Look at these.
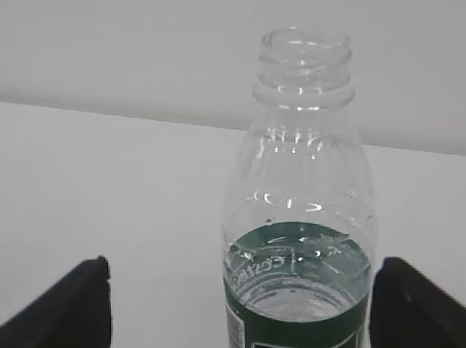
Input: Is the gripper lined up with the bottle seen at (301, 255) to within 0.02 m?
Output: nope
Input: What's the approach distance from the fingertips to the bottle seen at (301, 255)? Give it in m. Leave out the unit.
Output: 0.054
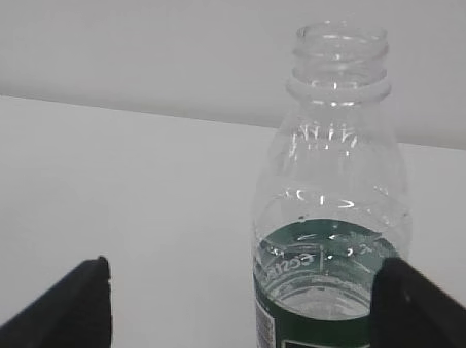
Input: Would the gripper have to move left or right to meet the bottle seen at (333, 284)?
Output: right
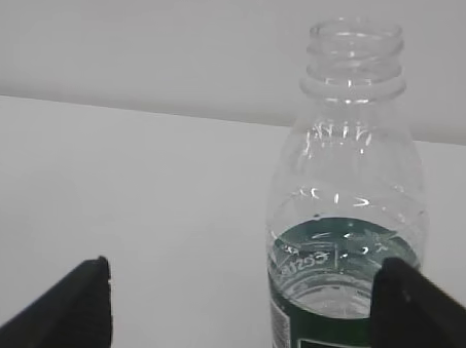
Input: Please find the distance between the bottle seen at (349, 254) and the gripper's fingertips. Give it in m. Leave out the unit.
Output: 0.072
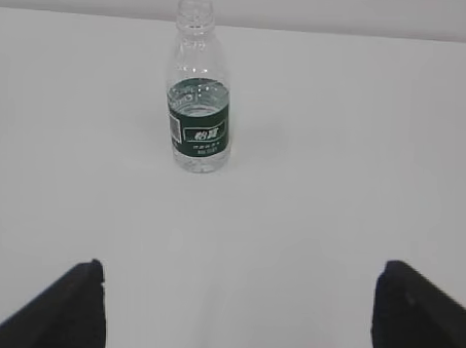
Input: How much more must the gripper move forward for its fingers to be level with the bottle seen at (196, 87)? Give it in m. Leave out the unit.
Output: 0.347
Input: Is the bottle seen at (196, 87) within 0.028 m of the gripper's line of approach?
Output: nope
